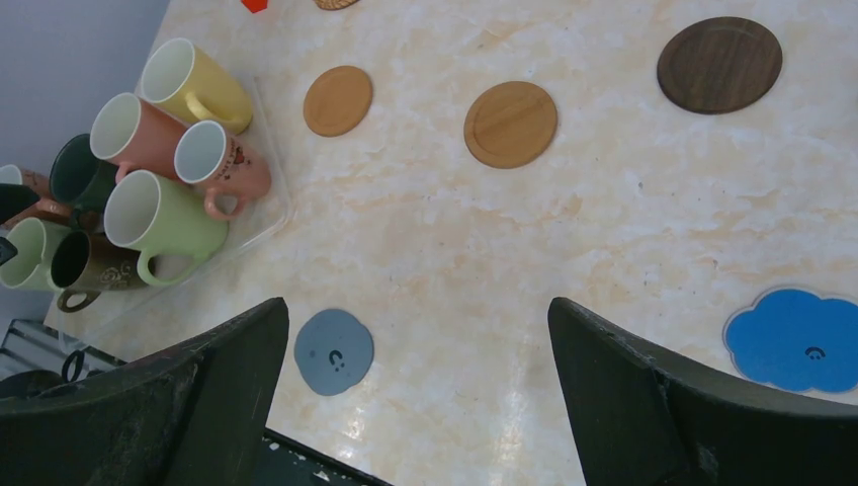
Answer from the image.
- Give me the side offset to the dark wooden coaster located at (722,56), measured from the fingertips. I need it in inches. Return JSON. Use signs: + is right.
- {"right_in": 10.0}
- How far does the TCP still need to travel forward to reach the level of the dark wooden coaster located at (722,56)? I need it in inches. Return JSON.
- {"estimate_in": 10.9}
